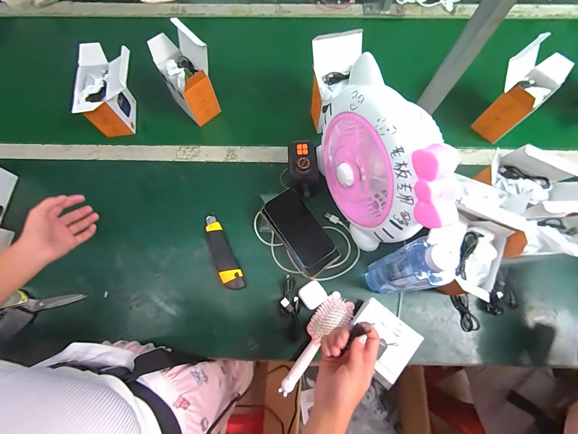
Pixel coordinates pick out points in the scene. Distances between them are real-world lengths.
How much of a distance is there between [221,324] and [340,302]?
22.6 cm

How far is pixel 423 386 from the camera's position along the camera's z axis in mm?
958

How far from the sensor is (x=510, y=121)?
0.581 metres

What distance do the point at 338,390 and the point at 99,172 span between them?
0.620 meters

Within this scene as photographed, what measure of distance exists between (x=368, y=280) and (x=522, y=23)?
2.750 feet

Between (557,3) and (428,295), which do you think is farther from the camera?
(557,3)

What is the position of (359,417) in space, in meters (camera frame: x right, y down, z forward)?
(0.223, 0.635, 0.883)

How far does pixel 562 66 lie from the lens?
1.770 feet

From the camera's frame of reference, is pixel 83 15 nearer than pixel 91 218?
No

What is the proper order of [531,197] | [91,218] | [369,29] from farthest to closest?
[369,29] → [91,218] → [531,197]

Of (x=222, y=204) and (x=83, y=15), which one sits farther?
(x=83, y=15)

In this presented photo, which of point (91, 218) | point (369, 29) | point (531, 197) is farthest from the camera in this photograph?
point (369, 29)

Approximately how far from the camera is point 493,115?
59.5 centimetres

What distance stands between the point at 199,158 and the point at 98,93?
0.223 metres

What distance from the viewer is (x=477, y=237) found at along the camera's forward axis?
0.450 metres

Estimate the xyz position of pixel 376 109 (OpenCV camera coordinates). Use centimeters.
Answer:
(11.7, -14.3, 37.3)

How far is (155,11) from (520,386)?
1305 millimetres

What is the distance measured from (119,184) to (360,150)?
1.615 ft

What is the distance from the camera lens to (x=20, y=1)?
0.713m

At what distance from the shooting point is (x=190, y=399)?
36.7cm

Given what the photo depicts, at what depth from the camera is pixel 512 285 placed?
521 mm

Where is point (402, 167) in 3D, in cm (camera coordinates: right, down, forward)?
(14.7, -6.4, 35.9)

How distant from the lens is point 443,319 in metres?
0.516
